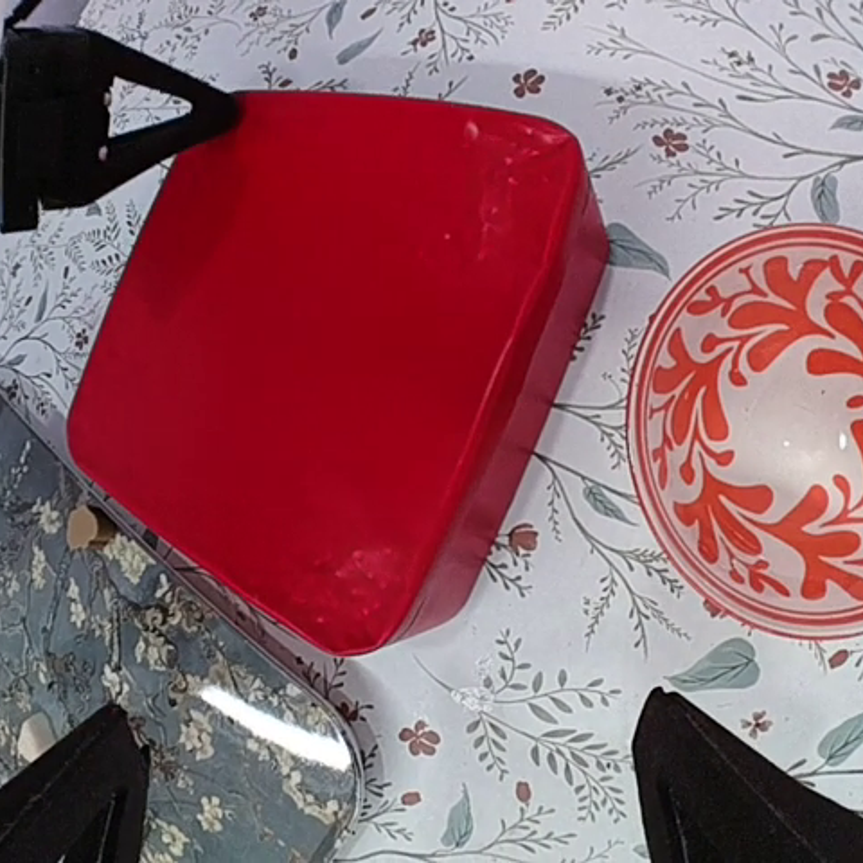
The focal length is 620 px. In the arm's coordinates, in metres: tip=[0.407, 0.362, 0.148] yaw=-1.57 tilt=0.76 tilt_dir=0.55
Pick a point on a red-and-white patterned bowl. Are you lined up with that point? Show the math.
Red-and-white patterned bowl: at (793, 405)
Where the gripper would land if lowered straight down: (554, 628)
Offset right in the image ≈ 0.091 m
Offset up in the image ≈ 0.072 m
Image right, in the arm's axes = (cos(yaw), sin(yaw)) = (cos(-1.57), sin(-1.57)) = (0.001, -1.000)
Image up, in the arm's axes = (-sin(yaw), cos(yaw)) = (1.000, 0.001)
Move = offset right × image right + offset up × image up = 0.091 × (0.001, -1.000) + 0.072 × (1.000, 0.001) = (0.072, -0.091) m
New position = tip + move = (0.407, 0.362) + (0.072, -0.091) = (0.479, 0.271) m
Distance to move = √(0.072² + (-0.091)²) = 0.116 m
Lined up (within 0.02 m)? 0.116 ≥ 0.02, so no
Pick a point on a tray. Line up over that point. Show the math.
Tray: at (22, 628)
Where the gripper would land if lowered straight down: (554, 628)
Offset right in the image ≈ -0.336 m
Offset up in the image ≈ -0.028 m
Image right, in the arm's axes = (cos(yaw), sin(yaw)) = (cos(-1.57), sin(-1.57)) = (0.001, -1.000)
Image up, in the arm's axes = (-sin(yaw), cos(yaw)) = (1.000, 0.001)
Move = offset right × image right + offset up × image up = -0.336 × (0.001, -1.000) + (-0.028) × (1.000, 0.001) = (-0.028, 0.336) m
New position = tip + move = (0.407, 0.362) + (-0.028, 0.336) = (0.379, 0.698) m
Distance to move = √((-0.028)² + 0.336²) = 0.337 m
Lined up already (within 0.02 m)? 0.337 ≥ 0.02, so no
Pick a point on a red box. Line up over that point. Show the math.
Red box: at (349, 310)
Where the gripper would land if lowered straight down: (554, 628)
Offset right in the image ≈ -0.047 m
Offset up in the image ≈ 0.108 m
Image right, in the arm's axes = (cos(yaw), sin(yaw)) = (cos(-1.57), sin(-1.57)) = (0.001, -1.000)
Image up, in the arm's axes = (-sin(yaw), cos(yaw)) = (1.000, 0.001)
Move = offset right × image right + offset up × image up = -0.047 × (0.001, -1.000) + 0.108 × (1.000, 0.001) = (0.108, 0.047) m
New position = tip + move = (0.407, 0.362) + (0.108, 0.047) = (0.515, 0.409) m
Distance to move = √(0.108² + 0.047²) = 0.118 m
Lined up already (within 0.02 m)? 0.118 ≥ 0.02, so no
